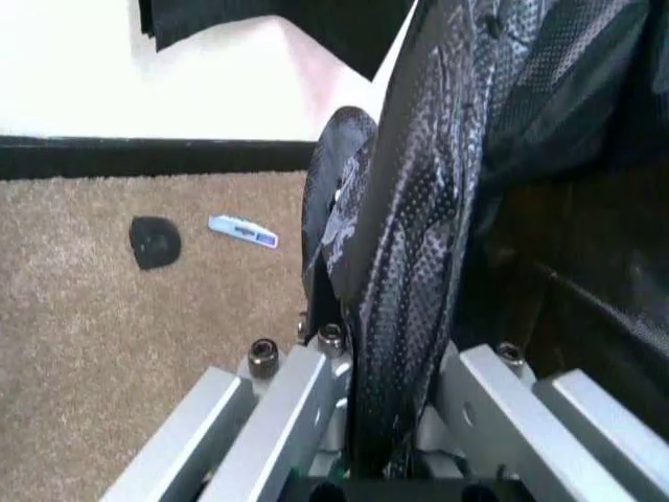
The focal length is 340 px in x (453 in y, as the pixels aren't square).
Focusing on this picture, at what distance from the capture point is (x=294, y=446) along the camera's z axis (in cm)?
6.9

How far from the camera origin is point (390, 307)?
0.276 feet

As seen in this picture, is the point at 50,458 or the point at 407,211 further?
the point at 50,458

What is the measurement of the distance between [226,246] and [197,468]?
45.9cm

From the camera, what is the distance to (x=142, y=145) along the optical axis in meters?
0.443

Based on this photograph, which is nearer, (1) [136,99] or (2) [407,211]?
(2) [407,211]

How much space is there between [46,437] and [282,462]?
0.389 m

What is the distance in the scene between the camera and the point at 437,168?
8.0 cm

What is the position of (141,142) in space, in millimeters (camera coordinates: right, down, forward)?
(-249, -107, 440)

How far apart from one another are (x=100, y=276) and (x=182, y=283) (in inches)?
3.61

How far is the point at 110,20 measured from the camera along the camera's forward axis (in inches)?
12.84

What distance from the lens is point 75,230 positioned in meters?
0.409

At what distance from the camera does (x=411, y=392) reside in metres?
0.088

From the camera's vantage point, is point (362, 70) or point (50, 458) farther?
point (362, 70)

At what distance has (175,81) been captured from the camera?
403 millimetres

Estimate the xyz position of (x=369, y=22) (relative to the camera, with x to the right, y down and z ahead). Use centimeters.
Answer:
(4.4, -20.5, 40.1)
